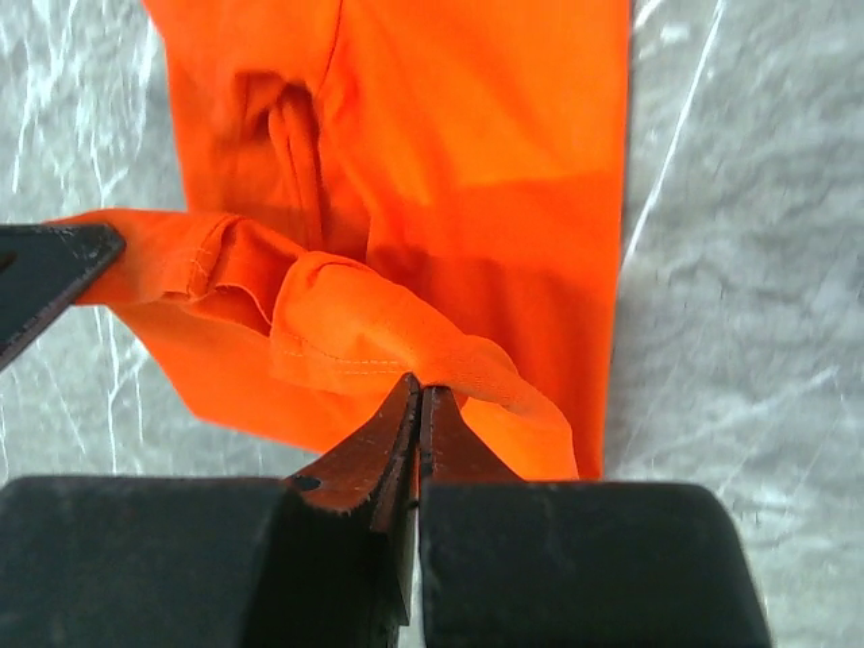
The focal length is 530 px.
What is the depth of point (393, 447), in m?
0.09
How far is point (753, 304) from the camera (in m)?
0.20
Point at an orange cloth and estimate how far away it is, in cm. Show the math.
Position in the image: (402, 168)
Edges: (120, 209), (618, 242)
Size in pixels = √((618 − 120)² + (242 − 209)²) = 499 px
True size ≈ 20.7 cm
Distance = focal length × true size / size in pixels = 530 × 20.7 / 499 = 22.0 cm
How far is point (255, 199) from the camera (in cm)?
25.4
